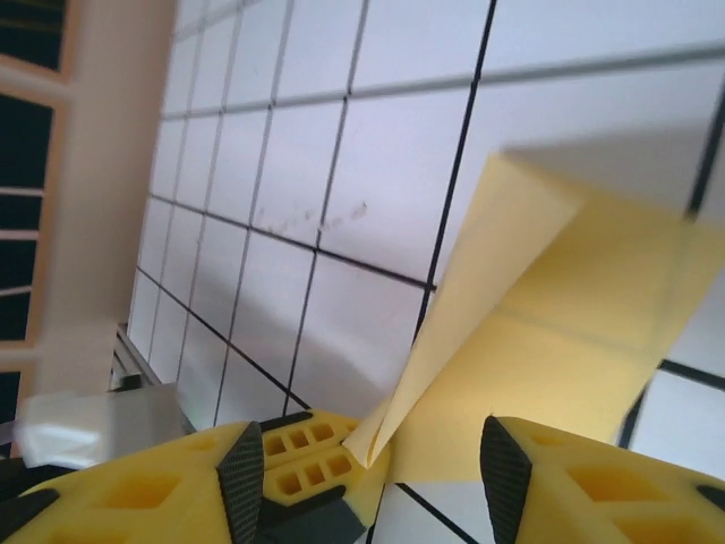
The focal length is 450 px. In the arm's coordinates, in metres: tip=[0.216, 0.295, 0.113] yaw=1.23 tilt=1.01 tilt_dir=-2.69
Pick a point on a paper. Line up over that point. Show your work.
Paper: pixel (557, 345)
Spot straight below the gripper: (590, 401)
Error right in the image ~ -0.011 m
Error up in the image ~ 0.021 m
Image right, in the arm's axes = (cos(yaw), sin(yaw)) = (cos(1.23), sin(1.23)) = (0.334, 0.942)
Image up, in the arm's axes = (-sin(yaw), cos(yaw)) = (-0.942, 0.334)
Move = error right * image right + error up * image up = -0.011 * (0.334, 0.942) + 0.021 * (-0.942, 0.334) = (-0.023, -0.003) m
Target = tip + move = (0.216, 0.295) + (-0.023, -0.003) = (0.193, 0.292) m
Distance to move = sqrt((-0.023)**2 + (-0.003)**2) = 0.023 m
Lined up before moving (within 0.02 m)? 0.023 >= 0.02, so no
